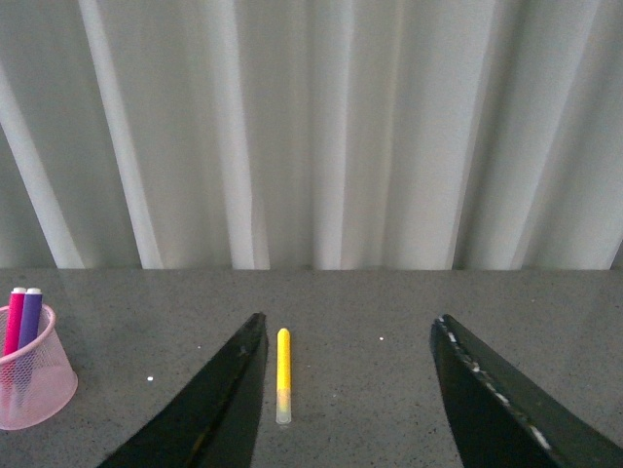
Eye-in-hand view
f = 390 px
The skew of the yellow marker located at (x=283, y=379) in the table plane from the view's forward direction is 4 deg.
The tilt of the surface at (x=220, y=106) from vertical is 0 deg.
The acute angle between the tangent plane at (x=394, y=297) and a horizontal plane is 0 deg.
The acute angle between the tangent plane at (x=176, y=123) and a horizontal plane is 87 deg.
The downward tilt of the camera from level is 27 deg.
